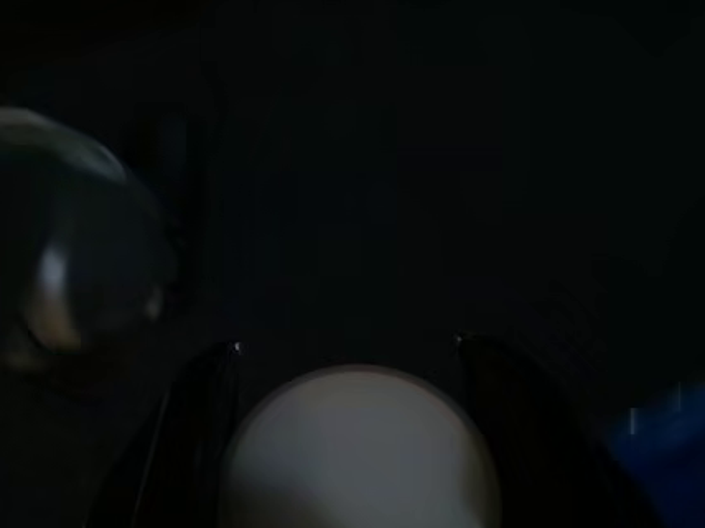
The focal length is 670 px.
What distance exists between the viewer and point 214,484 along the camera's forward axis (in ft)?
0.269

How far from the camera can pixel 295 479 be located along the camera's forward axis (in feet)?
0.265

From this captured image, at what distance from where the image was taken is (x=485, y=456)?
87 mm

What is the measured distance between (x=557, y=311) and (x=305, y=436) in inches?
22.55

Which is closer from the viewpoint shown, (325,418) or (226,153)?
(325,418)

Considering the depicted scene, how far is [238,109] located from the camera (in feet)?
1.890

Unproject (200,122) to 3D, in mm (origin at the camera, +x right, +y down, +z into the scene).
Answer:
(-134, -124, 573)

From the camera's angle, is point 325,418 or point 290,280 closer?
point 325,418

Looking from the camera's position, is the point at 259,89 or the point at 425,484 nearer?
the point at 425,484

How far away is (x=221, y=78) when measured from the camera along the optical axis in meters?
0.573

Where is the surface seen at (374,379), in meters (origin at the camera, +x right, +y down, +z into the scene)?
(0.003, 0.016, 0.092)

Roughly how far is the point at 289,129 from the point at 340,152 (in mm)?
49

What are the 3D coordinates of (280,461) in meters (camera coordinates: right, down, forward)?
(-0.009, 0.024, 0.082)

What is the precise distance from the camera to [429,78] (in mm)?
586

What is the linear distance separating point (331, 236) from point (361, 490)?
512 mm

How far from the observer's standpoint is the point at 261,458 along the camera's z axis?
0.274ft

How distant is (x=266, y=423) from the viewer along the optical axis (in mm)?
87

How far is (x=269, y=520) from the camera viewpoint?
0.079 meters

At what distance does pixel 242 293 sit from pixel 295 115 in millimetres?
162

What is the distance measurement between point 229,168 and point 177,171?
45 millimetres

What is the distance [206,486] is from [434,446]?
0.093ft
